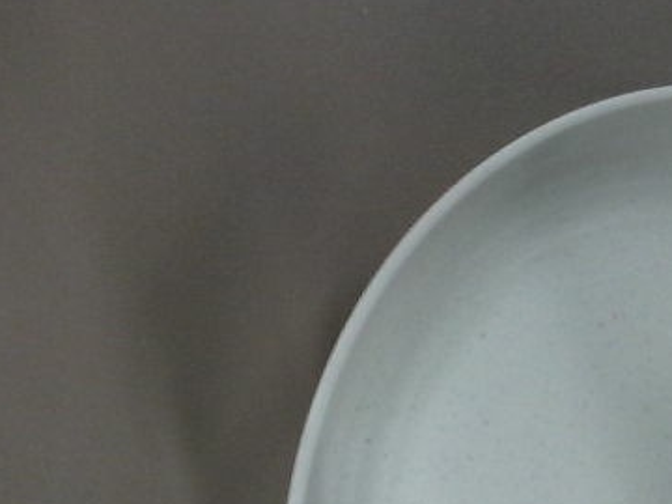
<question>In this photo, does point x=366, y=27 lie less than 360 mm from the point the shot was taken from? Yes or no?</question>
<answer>Yes.</answer>
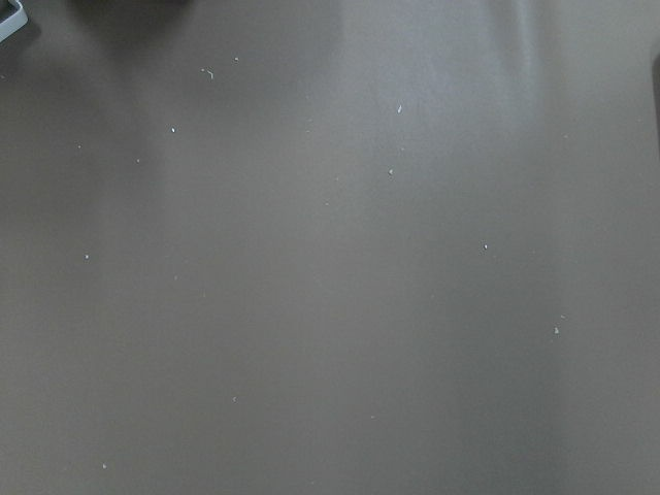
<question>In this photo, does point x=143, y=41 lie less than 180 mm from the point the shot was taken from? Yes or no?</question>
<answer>No.</answer>
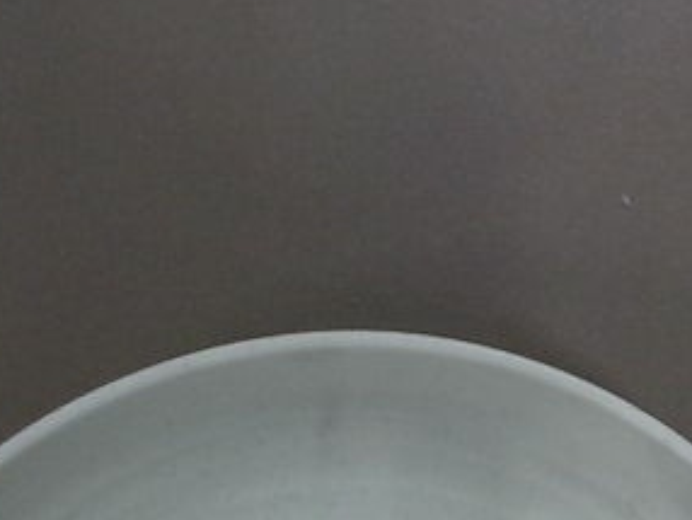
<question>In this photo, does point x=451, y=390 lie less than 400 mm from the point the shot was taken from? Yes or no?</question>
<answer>Yes.</answer>
